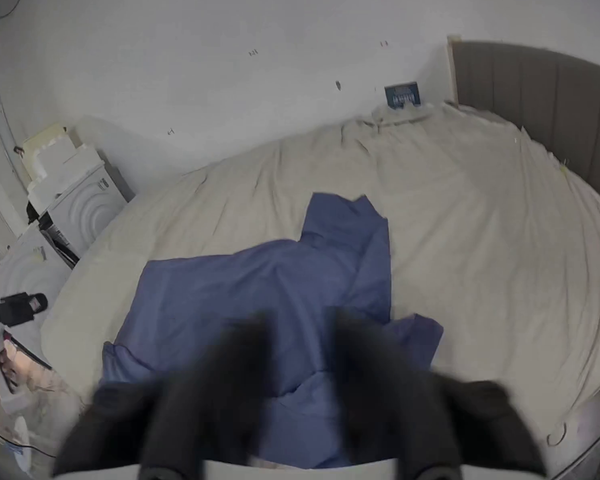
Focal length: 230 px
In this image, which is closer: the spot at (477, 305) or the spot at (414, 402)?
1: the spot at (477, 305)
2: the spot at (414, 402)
2
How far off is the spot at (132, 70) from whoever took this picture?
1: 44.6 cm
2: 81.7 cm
2
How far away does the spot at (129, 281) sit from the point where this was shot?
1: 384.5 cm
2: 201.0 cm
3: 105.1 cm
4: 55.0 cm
4
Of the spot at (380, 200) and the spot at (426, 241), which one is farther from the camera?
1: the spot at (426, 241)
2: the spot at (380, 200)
2
